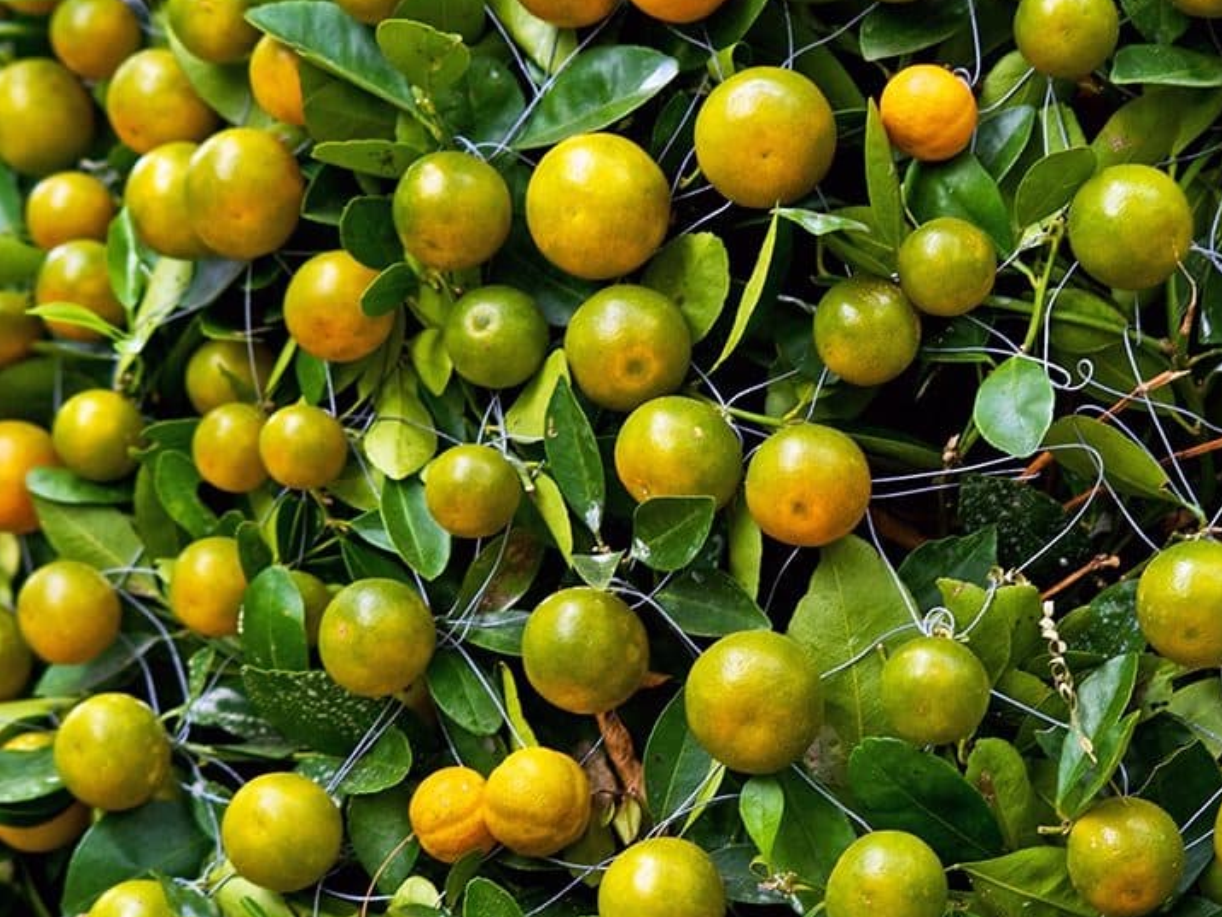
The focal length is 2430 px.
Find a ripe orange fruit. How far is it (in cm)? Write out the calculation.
Pixel: (598, 205)
Edges: (545, 154), (649, 255)
Apparent span = sqrt((649 - 545)**2 + (255 - 154)**2) = 145 px
Physical span ~ 4.1 cm
Distance from the camera = focal length * physical span / apparent span = 2430 * 4.1 / 145 = 68.7 cm
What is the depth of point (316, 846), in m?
0.694
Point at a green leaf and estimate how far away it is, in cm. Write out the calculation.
Pixel: (333, 45)
Edges: (258, 5), (413, 99)
Apparent span = sqrt((413 - 258)**2 + (99 - 5)**2) = 181 px
Physical span ~ 5.4 cm
Distance from the camera = focal length * physical span / apparent span = 2430 * 5.4 / 181 = 72.5 cm
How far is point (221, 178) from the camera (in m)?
0.736
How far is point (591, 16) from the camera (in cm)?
70.9
